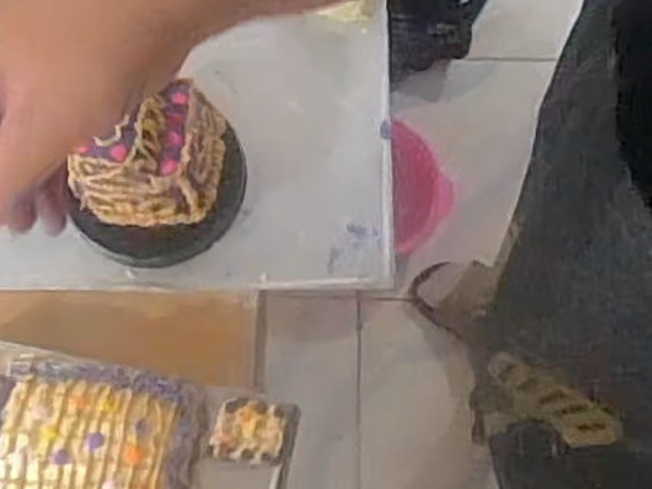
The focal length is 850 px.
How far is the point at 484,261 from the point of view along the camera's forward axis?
4.115 ft

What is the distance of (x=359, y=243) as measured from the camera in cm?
54.2

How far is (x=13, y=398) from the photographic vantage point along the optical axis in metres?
0.428

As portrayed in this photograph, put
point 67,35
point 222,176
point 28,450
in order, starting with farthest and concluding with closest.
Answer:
point 222,176
point 28,450
point 67,35

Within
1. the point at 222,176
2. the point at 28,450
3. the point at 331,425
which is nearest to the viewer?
the point at 28,450

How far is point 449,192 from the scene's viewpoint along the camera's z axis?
127.3cm

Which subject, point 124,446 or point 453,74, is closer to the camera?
point 124,446

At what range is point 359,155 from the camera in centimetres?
55.7

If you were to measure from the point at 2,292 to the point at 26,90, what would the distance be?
271 millimetres

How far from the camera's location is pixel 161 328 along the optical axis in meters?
0.532

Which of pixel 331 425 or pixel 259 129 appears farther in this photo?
pixel 331 425

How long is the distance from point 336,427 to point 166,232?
0.758m

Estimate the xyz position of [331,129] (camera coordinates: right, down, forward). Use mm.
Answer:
(4, -75, 558)

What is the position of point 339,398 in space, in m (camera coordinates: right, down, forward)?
(0.018, 0.221, 1.231)

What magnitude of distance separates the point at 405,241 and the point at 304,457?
0.341 meters

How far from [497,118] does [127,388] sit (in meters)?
0.984

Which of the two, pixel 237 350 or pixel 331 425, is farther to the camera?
pixel 331 425

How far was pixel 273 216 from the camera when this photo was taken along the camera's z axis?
1.776ft

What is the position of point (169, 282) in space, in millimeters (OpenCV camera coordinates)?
(-98, 24, 531)

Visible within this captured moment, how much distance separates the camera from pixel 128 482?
0.418m

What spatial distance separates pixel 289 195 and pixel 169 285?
3.74 inches

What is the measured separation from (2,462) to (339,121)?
0.950ft

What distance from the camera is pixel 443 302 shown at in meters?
1.254
